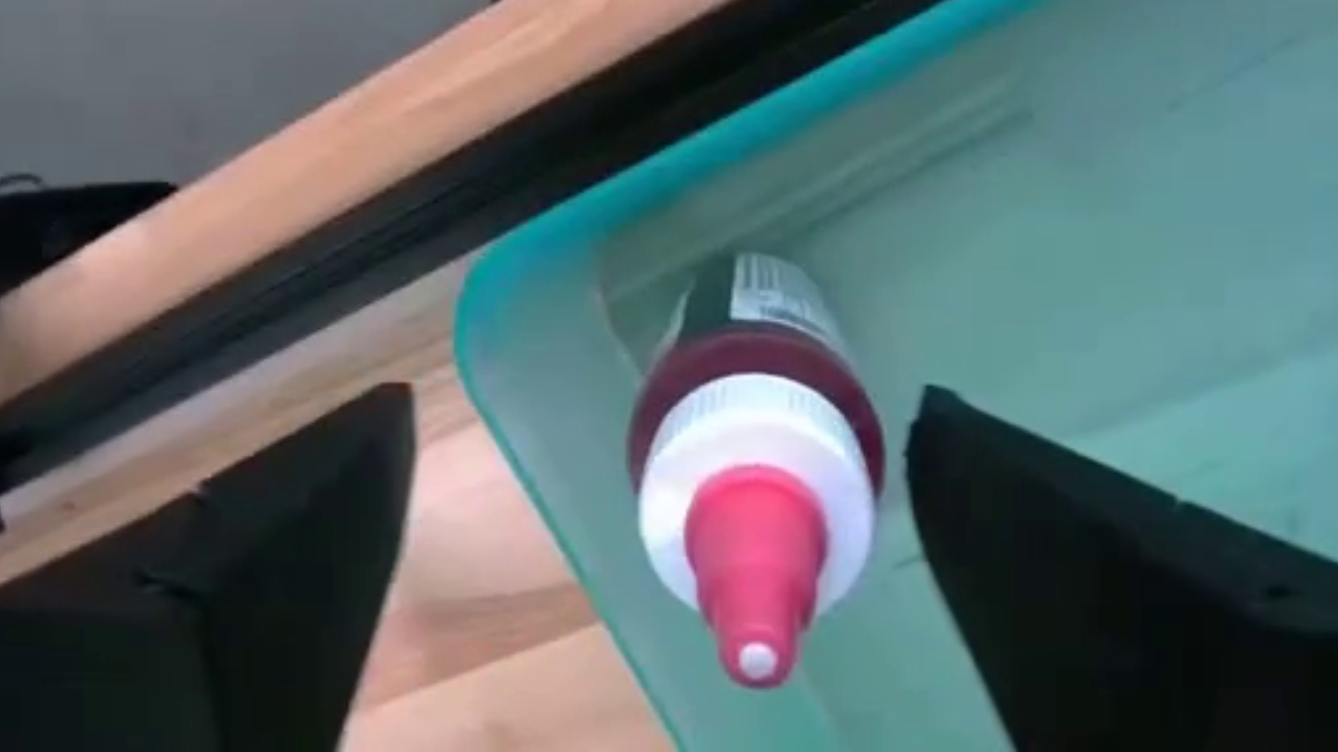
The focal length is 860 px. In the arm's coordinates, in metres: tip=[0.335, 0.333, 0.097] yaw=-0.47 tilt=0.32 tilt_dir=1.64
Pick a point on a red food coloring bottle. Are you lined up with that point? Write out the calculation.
Red food coloring bottle: pixel (750, 457)
Spot straight below the gripper: (676, 432)
Error right in the picture ≈ 0.009 m
Error up in the picture ≈ 0.001 m
Picture right, in the arm's axes = (cos(yaw), sin(yaw)) = (cos(-0.47), sin(-0.47)) = (0.892, -0.453)
Picture up, in the arm's axes = (-sin(yaw), cos(yaw)) = (0.453, 0.892)
Move = error right * picture right + error up * picture up = 0.009 * (0.892, -0.453) + 0.001 * (0.453, 0.892) = (0.008, -0.003) m
Target = tip + move = (0.335, 0.333) + (0.008, -0.003) = (0.343, 0.330) m
Distance to move = sqrt(0.008^2 + (-0.003)^2) = 0.009 m
Lined up (within 0.02 m)? 0.009 < 0.02, so yes
